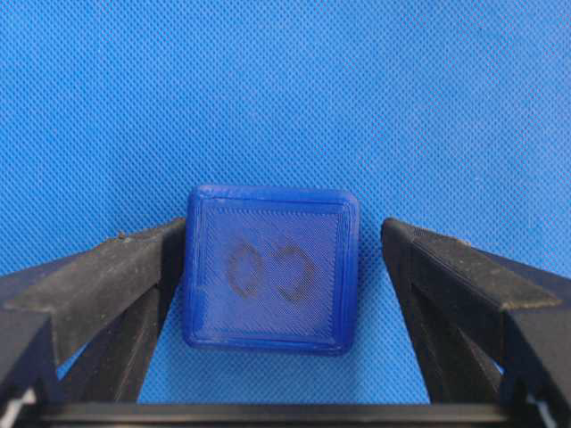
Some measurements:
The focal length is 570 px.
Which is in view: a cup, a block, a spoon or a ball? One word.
Block
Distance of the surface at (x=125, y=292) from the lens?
119 mm
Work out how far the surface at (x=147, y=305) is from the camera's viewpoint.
140 mm
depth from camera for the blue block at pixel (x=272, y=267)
142 mm
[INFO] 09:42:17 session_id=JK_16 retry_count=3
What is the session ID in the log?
The session ID is JK_16.
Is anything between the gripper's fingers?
Yes, a blue block.
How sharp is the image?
Somewhat soft and grainy
